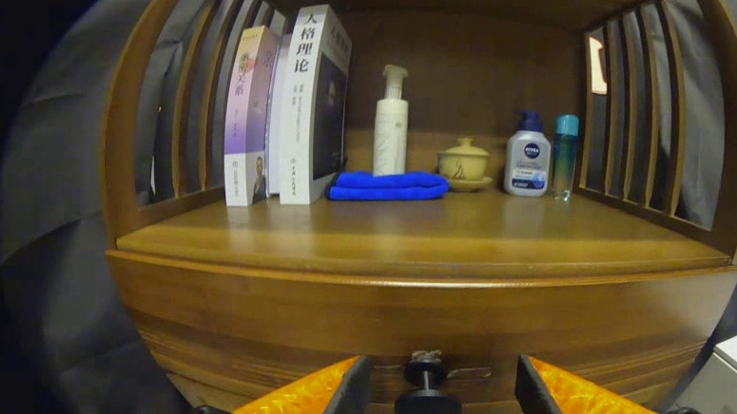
Question: Does the camera see the blue cap at (531,122) from a shorter distance than the dark round knob at (427,403)? True or false?
Answer: False.

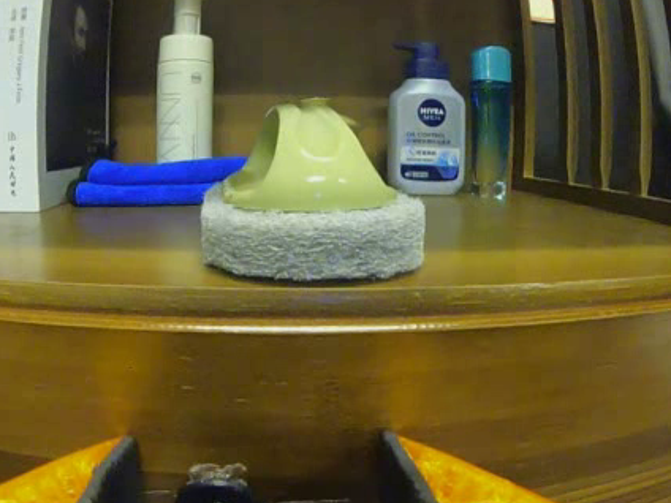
Question: Does the camera see the wooden countertop at (10,260) from a shorter distance than the spot at (22,375)? True or false?
Answer: False.

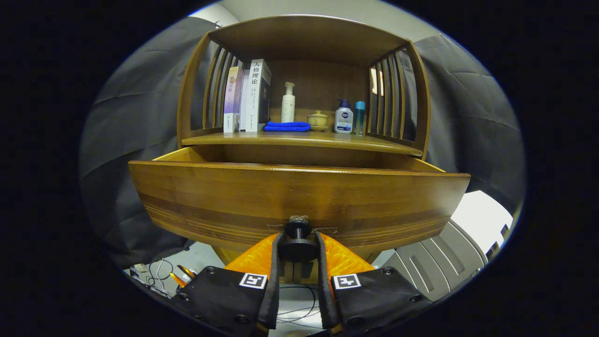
Question: Does the camera see the folded blue cloth at (287,126) from a shorter distance than the tabletop at (303,139)? True or false?
Answer: False.

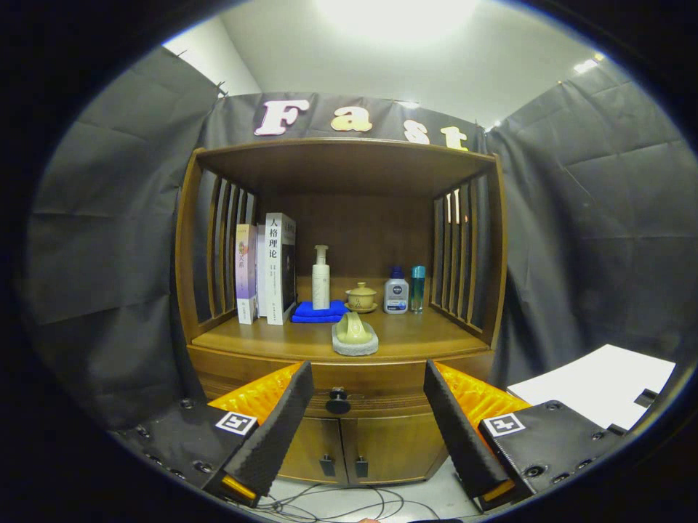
Question: Does the camera see the folded blue cloth at (318,312) from a shorter distance than the spot at (476,317)? True or false?
Answer: False.

